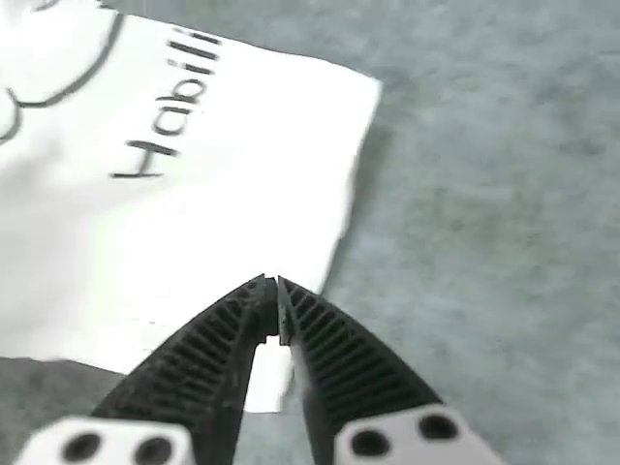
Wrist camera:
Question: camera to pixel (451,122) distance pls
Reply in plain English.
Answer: Looking through the camera, pixel (451,122) is about 19.7cm away.

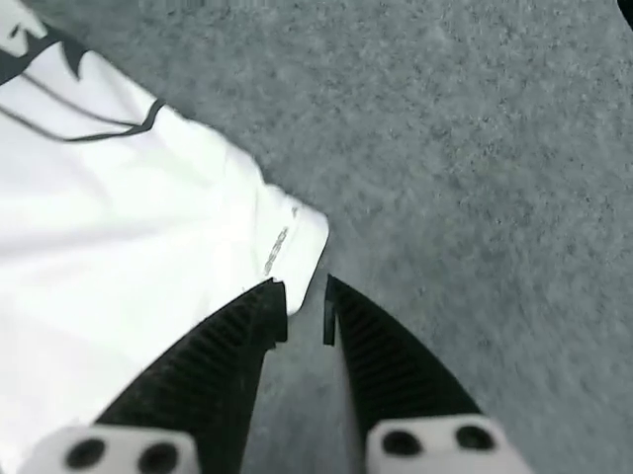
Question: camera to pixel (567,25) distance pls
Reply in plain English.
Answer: Looking through the camera, pixel (567,25) is about 28.3cm away.

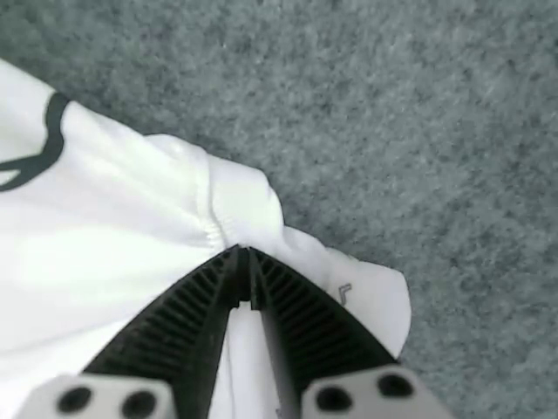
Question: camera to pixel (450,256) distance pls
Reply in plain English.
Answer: Looking through the camera, pixel (450,256) is about 12.7cm away.

